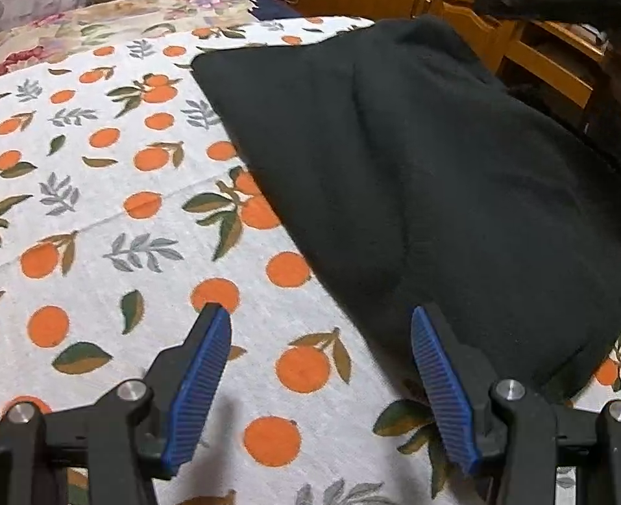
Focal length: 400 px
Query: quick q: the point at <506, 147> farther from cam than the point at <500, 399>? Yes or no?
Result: Yes
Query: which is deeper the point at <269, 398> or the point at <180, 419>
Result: The point at <269, 398>
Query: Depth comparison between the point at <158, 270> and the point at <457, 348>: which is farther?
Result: The point at <158, 270>
